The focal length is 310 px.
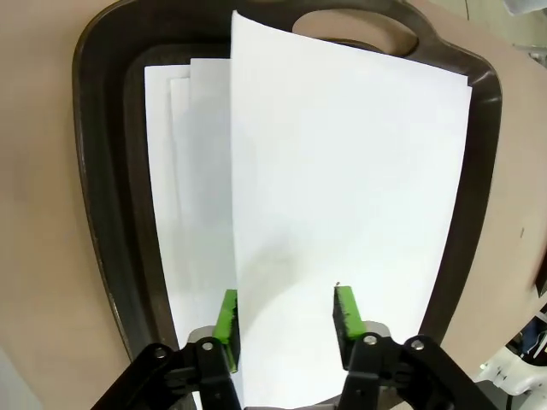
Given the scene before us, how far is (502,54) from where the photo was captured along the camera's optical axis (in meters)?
0.215

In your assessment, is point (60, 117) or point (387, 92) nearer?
point (60, 117)

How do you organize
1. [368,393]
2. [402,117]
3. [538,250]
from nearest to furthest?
1. [368,393]
2. [402,117]
3. [538,250]

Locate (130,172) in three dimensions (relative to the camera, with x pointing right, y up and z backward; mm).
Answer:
(-72, 22, -138)

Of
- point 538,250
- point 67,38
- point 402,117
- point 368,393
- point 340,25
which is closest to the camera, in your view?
point 368,393

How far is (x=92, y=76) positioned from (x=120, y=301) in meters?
0.111

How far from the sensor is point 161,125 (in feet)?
0.446

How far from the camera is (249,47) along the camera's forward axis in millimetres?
128

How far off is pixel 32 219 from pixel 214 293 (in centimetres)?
11.6

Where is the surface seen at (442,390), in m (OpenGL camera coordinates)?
(0.051, -0.053, -0.075)

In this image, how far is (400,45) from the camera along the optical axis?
0.167 metres

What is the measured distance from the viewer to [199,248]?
16.8 cm

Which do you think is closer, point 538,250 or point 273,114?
point 273,114

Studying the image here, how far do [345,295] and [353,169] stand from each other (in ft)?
0.256

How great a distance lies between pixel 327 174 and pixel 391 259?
0.323ft

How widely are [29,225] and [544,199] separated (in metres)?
0.615

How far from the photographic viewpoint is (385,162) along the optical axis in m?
0.187

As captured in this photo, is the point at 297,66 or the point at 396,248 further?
the point at 396,248

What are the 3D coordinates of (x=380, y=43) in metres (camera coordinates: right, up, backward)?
(0.064, 0.107, -0.162)

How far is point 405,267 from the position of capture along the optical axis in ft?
0.780

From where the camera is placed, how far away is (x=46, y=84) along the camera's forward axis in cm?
10.6

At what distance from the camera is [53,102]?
11.1cm

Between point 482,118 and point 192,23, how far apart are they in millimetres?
227
